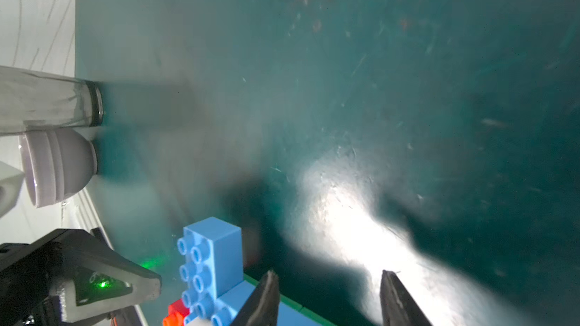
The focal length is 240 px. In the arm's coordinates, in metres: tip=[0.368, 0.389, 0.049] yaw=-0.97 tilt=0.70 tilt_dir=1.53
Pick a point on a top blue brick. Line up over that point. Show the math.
Top blue brick: at (210, 243)
Where the gripper would land: (368, 253)
Gap right in the image ≈ -0.073 m
Gap up in the image ≈ 0.003 m
Image right, in the arm's axes = (cos(yaw), sin(yaw)) = (cos(-0.97), sin(-0.97)) = (0.565, -0.825)
Image up, in the arm's axes = (-sin(yaw), cos(yaw)) = (0.825, 0.565)
Move = gap right · image right + gap up · image up = -0.073 · (0.565, -0.825) + 0.003 · (0.825, 0.565) = (-0.039, 0.062) m
Target = tip + move = (0.368, 0.389) + (-0.039, 0.062) = (0.329, 0.451) m
Length of the move = √((-0.039)² + 0.062²) = 0.073 m
Lined up before moving (within 0.02 m)? 0.073 ≥ 0.02, so no
